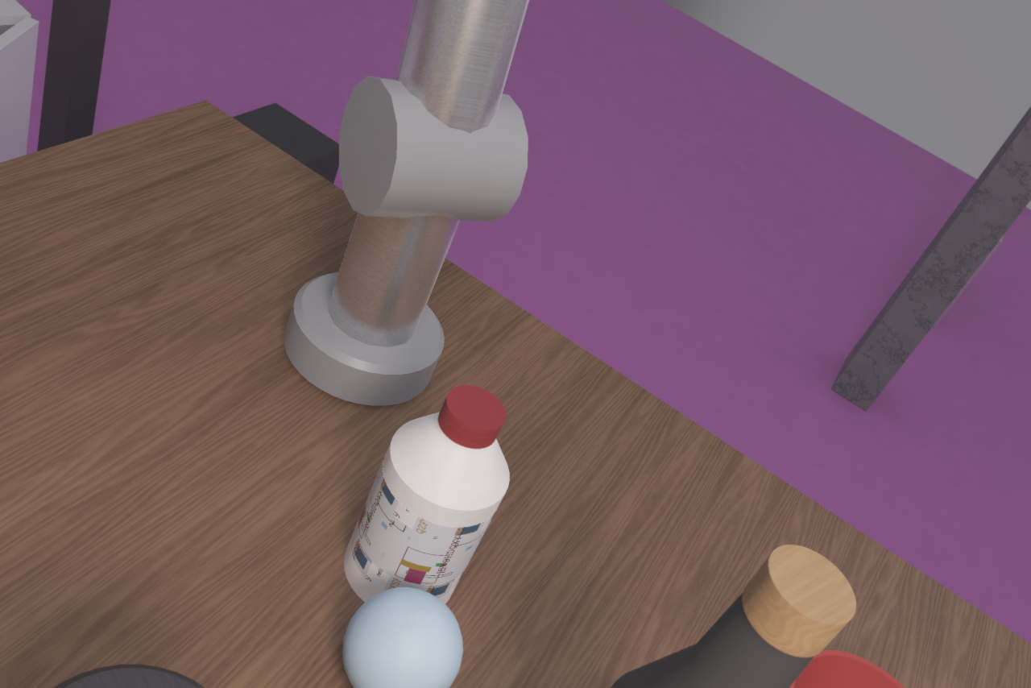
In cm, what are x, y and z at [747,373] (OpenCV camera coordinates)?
(58.3, 7.4, 261.8)

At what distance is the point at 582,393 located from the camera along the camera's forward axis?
2.445 ft

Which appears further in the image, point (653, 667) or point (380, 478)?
point (380, 478)

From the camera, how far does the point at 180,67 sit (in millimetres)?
2751

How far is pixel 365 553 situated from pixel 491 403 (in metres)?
0.106

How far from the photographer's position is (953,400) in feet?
9.518

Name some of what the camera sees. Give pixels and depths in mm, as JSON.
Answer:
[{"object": "bottle", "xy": [431, 499], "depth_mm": 489}]

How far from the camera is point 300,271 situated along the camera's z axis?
735mm

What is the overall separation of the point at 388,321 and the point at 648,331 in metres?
2.007

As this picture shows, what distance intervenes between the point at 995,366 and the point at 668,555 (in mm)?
2860

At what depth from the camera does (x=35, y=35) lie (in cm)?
115.6

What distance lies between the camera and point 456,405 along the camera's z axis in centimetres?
48.8

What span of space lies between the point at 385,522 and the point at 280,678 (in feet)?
0.285

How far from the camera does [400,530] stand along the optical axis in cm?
50.6

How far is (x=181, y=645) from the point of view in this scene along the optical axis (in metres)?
0.485

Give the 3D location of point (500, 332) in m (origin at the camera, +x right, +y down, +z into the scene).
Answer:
(-0.011, -0.009, 0.766)

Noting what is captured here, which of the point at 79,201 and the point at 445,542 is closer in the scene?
the point at 445,542

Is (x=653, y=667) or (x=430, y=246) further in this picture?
(x=430, y=246)
